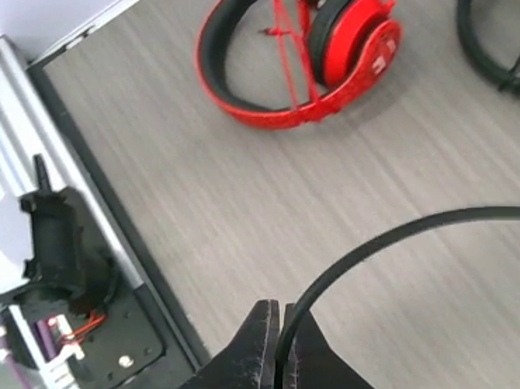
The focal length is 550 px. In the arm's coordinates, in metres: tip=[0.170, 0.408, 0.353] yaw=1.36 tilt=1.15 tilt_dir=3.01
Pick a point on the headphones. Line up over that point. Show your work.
Headphones: at (349, 42)
Spot straight below the gripper: (360, 372)
Gap right in the image ≈ 0.003 m
Gap up in the image ≈ 0.262 m
Image right, in the arm's axes = (cos(yaw), sin(yaw)) = (cos(1.36), sin(1.36)) = (0.209, 0.978)
Image up, in the arm's axes = (-sin(yaw), cos(yaw)) = (-0.978, 0.209)
Move = gap right * image right + gap up * image up = 0.003 * (0.209, 0.978) + 0.262 * (-0.978, 0.209) = (-0.256, 0.058) m
Target = tip + move = (0.170, 0.408) + (-0.256, 0.058) = (-0.086, 0.466) m
Distance to move = sqrt((-0.256)^2 + 0.058^2) = 0.262 m
Lined up before moving (within 0.02 m)? 0.262 >= 0.02, so no
